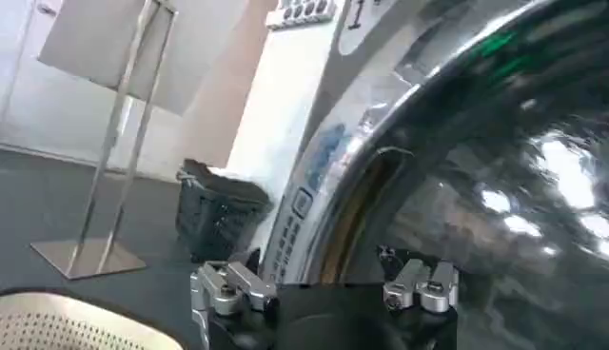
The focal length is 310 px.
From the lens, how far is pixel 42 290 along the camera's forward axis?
1.869 ft

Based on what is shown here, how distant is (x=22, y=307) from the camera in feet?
1.84
